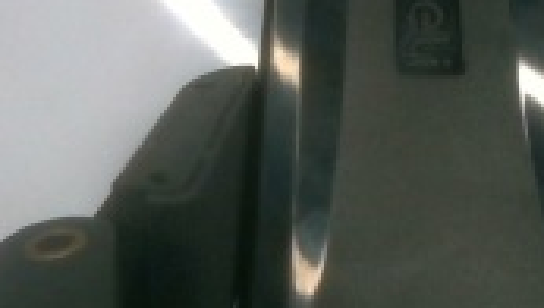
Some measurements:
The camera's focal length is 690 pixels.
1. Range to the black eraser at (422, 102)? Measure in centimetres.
8.3
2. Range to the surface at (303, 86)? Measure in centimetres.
8.5
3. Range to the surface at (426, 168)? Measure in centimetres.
8.0
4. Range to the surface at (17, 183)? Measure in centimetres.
12.5
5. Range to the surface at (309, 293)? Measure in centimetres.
7.7
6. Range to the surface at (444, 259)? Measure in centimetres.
7.6
